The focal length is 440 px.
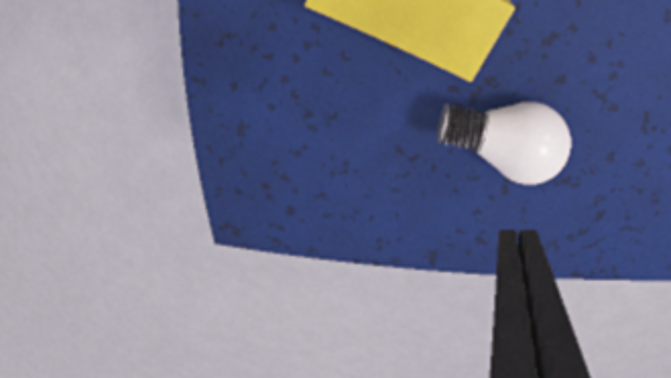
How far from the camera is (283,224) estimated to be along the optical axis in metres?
0.366

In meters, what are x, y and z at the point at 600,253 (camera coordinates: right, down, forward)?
(0.221, 0.058, 0.324)

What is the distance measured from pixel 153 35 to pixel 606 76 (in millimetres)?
1016

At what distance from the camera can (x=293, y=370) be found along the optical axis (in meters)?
1.708

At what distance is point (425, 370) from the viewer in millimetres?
1561

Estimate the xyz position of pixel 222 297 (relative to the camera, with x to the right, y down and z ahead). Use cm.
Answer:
(-40.5, 37.1, 149.8)

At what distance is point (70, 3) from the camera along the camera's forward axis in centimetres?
97.6

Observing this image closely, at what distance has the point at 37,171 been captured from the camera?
53.37 inches

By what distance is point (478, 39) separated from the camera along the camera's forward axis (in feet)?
0.621

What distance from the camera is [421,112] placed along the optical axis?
285mm

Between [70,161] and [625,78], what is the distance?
149.2 cm

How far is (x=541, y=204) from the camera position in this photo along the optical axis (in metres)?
0.307

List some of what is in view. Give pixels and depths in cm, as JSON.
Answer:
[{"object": "bulb", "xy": [511, 139], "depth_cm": 23.6}]
